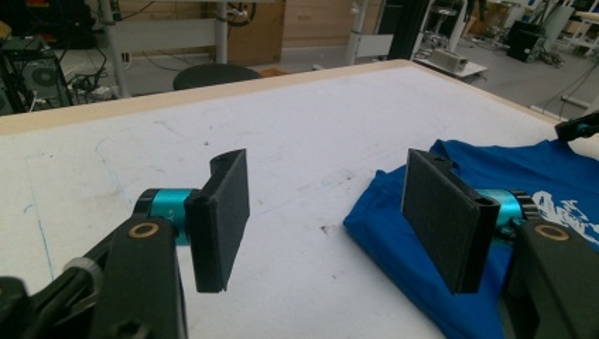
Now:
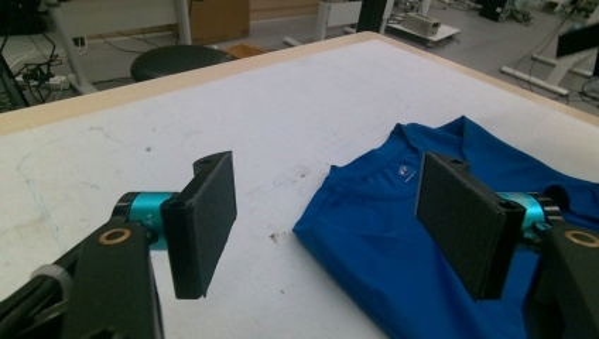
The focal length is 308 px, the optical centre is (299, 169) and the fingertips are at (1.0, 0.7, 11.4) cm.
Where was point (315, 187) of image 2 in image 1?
[361, 189]
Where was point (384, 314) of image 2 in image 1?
[435, 304]
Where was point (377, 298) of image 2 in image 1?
[429, 289]
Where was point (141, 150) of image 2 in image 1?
[200, 144]
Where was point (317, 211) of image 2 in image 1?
[365, 209]
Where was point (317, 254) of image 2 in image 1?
[367, 246]
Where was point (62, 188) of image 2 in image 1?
[133, 169]
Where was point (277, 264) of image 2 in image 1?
[328, 252]
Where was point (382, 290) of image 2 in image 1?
[434, 281]
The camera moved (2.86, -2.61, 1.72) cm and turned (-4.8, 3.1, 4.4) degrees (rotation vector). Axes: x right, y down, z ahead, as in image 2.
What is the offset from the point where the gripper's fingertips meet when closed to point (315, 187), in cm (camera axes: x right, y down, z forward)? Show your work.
Same point in image 1: (361, 189)
Lens distortion: small
Corrected for the turn = (361, 189) rotated by (4.8, -3.1, -4.4) degrees = (344, 159)
Shift in x = 344 - 315 = 29 px
Pixels from centre = 344 - 299 = 45 px
Depth = (focal length * move right - pixels from centre * move ahead) / shift = (308 * 2.86 - 45 * 1.72) / 29 = (880.88 - 77.4) / 29 = 803.48 / 29 = 27.7 cm
Right of the camera = (x - centre x) * depth / focal length = (315 - 299) * 27.7 / 308 = 1.4 cm
Down from the camera = (y - centre y) * depth / focal length = (187 - 169) * 27.7 / 308 = 1.6 cm
From the fingertips = (right, down, depth) - fingertips = (1.4, 1.6, 27.7) - (1.0, 0.7, 11.4) = (0.4, 0.9, 16.3) cm
Between the fingers? no
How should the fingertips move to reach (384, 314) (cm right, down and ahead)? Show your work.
Same point in image 1: (435, 304)
Lens distortion: small
Corrected for the turn = (435, 304) rotated by (4.8, -3.1, -4.4) degrees = (420, 262)
Shift in y = 262 - 314 = -52 px
Pixels from centre = 262 - 169 = 93 px
Depth = (focal length * move down - pixels from centre * move ahead) / shift = (308 * (-2.61) - 93 * 1.72) / (-52) = (-803.88 - 159.96) / (-52) = -963.84 / (-52) = 18.5 cm
Right of the camera = (x - centre x) * depth / focal length = (384 - 299) * 18.5 / 308 = 5.1 cm
Down from the camera = (y - centre y) * depth / focal length = (314 - 169) * 18.5 / 308 = 8.7 cm
From the fingertips = (right, down, depth) - fingertips = (5.1, 8.7, 18.5) - (1.0, 0.7, 11.4) = (4.1, 8.0, 7.1) cm
Between the fingers? no
